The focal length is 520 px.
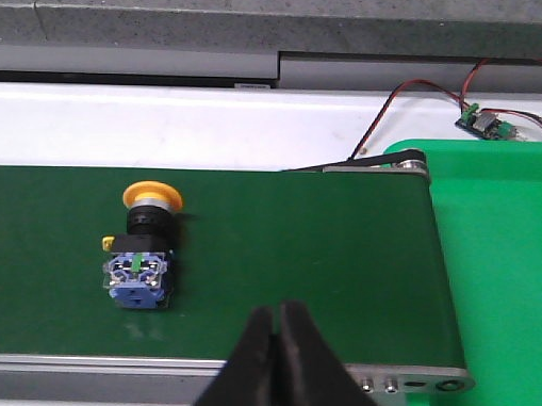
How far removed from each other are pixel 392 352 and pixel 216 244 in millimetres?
129

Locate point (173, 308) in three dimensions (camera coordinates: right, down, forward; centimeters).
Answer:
(-5.9, 6.4, 31.8)

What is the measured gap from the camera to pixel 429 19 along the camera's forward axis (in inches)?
18.86

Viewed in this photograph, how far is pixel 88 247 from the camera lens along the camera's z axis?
0.345 m

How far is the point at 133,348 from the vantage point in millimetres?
302

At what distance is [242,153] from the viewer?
49.9 centimetres

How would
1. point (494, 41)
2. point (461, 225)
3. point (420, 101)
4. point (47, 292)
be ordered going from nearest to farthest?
point (47, 292) → point (461, 225) → point (494, 41) → point (420, 101)

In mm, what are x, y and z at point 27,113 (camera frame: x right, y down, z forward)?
(-246, -90, 534)

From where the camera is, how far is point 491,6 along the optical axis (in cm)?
49.2

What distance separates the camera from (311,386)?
3.10 inches

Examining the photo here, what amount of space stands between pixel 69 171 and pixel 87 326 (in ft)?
0.426

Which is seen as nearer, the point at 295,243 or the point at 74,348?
the point at 74,348

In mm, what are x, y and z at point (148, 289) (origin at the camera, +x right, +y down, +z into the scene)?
(-70, 49, 300)

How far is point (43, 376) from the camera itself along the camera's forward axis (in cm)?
31.3

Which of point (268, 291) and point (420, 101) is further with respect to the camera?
point (420, 101)

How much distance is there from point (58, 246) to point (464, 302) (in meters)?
0.290

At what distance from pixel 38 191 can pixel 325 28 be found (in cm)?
28.8

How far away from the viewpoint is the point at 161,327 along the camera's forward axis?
1.017 ft

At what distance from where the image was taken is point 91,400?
34.7cm

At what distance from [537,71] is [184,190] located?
392mm

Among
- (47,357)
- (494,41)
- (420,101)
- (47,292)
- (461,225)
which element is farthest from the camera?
(420,101)

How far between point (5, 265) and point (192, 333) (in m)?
0.130

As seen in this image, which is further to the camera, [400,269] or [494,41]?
[494,41]
